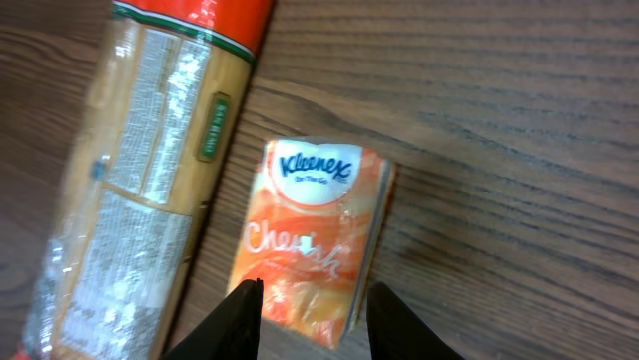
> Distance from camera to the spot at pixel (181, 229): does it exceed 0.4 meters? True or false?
false
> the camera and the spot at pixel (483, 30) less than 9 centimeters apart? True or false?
false
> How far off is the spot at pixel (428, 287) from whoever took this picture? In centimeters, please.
Depth: 13.3 centimeters.
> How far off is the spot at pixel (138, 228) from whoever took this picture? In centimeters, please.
That's 14.8 centimeters.
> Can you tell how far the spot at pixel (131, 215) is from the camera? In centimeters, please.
Looks like 14.8 centimeters.
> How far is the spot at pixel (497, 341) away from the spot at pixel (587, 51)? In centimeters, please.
Looks like 11.5 centimeters.
